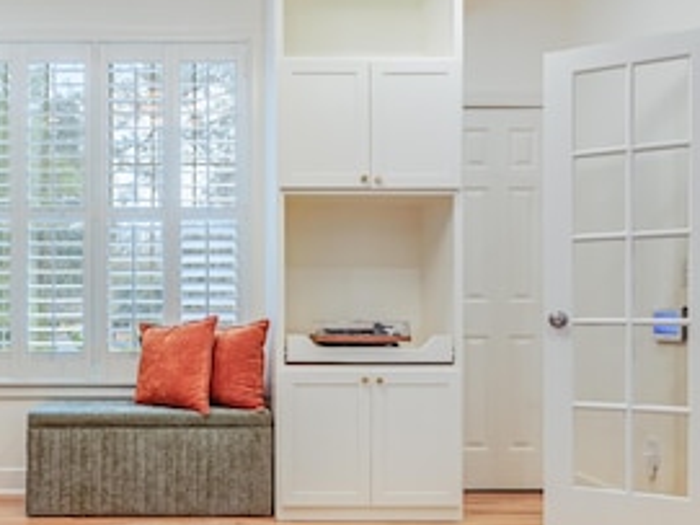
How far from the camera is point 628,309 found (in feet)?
11.3

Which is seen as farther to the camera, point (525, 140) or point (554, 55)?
point (525, 140)

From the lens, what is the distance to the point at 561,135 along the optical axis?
3.63 m

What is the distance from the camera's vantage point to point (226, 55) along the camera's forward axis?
427cm

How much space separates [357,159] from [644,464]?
6.01 feet

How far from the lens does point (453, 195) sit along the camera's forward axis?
3.91 metres

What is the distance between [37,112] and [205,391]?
1.85 metres

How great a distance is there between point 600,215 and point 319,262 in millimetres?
1387

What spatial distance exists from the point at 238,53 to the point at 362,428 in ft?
7.09

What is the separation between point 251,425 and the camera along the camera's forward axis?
3.53 m

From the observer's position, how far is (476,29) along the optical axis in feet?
15.3

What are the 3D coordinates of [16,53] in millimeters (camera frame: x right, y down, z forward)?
(-1843, -1157, 4020)

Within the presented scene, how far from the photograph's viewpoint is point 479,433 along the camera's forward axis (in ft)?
14.5

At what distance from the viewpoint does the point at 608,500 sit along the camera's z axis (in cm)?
333

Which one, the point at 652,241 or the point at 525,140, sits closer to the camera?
the point at 652,241

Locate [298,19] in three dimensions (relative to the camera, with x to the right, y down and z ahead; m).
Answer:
(-0.32, -1.30, 4.32)

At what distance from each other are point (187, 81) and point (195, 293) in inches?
46.0

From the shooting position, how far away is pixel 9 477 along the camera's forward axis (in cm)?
372

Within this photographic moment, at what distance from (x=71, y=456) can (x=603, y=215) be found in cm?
260

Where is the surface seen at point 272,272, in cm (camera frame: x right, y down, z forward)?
(-41, 6, 379)

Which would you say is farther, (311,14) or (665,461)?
(311,14)
